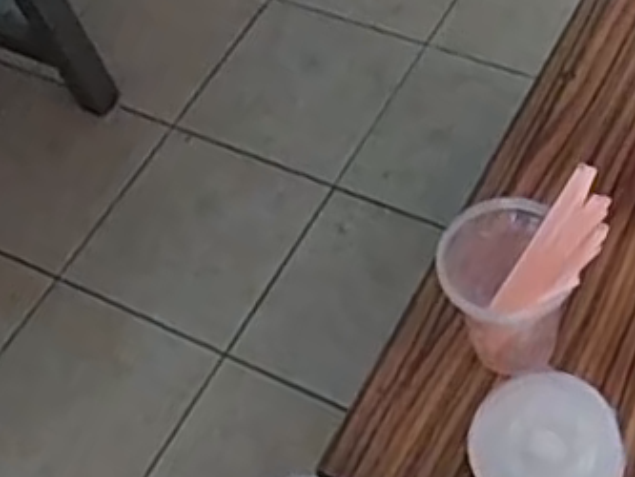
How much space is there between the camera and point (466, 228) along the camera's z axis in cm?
71.3

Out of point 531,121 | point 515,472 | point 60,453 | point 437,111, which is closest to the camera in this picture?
point 515,472

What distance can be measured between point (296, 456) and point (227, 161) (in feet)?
1.556

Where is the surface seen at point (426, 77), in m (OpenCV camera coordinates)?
(0.165, -0.246, 1.660)

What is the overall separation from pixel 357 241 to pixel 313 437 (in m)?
0.286

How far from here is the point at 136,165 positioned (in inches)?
66.70

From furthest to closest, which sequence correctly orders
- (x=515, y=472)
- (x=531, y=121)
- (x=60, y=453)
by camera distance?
(x=60, y=453) → (x=531, y=121) → (x=515, y=472)

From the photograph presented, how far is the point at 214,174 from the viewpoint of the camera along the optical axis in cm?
163.7

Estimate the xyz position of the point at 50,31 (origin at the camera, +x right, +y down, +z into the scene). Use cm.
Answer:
(-38.5, -30.1, 162.4)

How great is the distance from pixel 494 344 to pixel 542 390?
0.055 meters

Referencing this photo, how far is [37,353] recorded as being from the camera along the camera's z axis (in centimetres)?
156.7

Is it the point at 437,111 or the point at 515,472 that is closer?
the point at 515,472

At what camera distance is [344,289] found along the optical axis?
1.514 metres

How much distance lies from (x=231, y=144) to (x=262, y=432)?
474 millimetres

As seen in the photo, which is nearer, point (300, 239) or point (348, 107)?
point (300, 239)

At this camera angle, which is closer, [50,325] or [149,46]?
[50,325]

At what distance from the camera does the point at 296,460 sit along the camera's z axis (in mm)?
1377

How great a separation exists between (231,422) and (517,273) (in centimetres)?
76.7

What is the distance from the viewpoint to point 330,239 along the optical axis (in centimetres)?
153.1

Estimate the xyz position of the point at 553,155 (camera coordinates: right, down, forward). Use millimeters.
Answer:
(191, -67, 876)

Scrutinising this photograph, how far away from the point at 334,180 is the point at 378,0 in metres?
0.349

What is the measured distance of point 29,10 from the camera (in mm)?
1602

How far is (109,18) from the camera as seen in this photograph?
5.893ft
